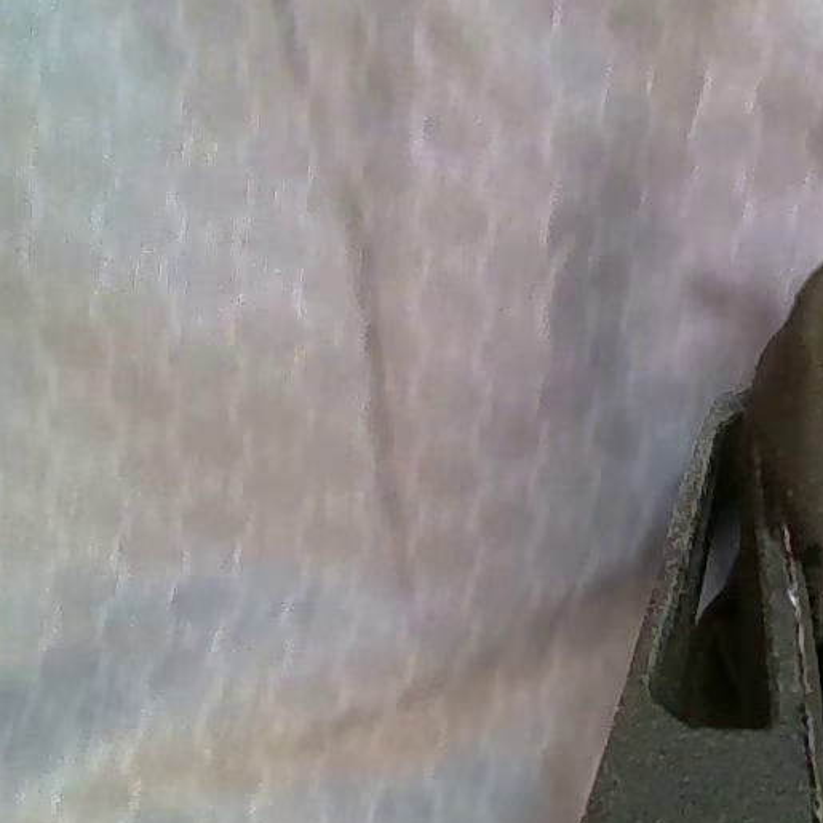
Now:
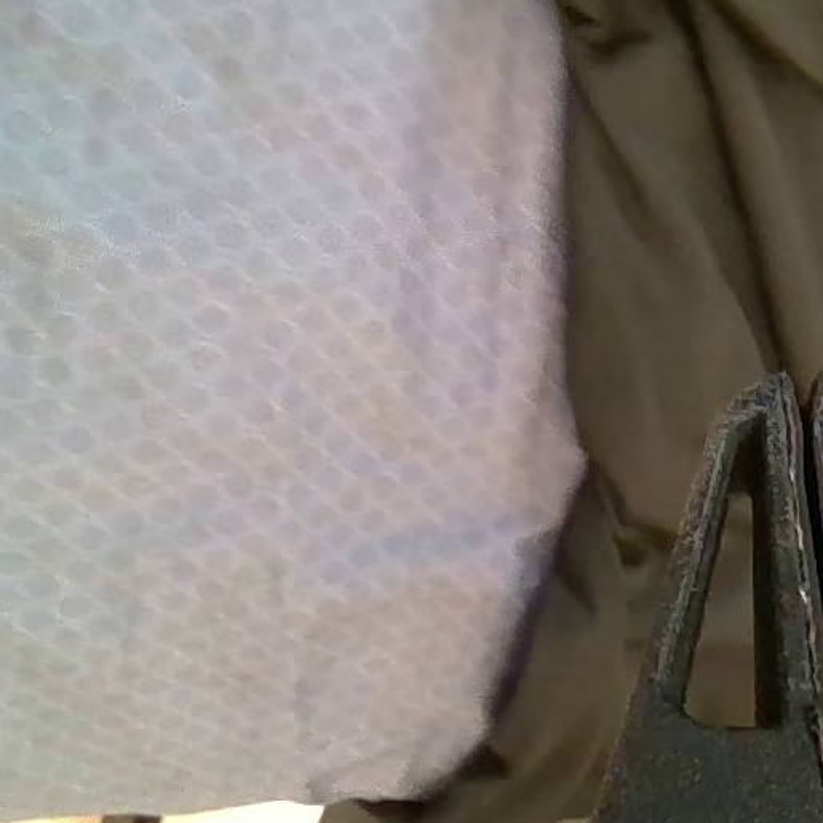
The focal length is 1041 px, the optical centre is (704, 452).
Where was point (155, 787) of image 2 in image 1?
out of view
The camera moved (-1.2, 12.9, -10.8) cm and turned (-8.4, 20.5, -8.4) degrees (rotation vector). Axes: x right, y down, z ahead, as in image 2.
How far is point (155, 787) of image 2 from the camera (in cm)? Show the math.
Match in image 1: out of view, so can't triangulate
Depth by eye ~ 26.1 cm
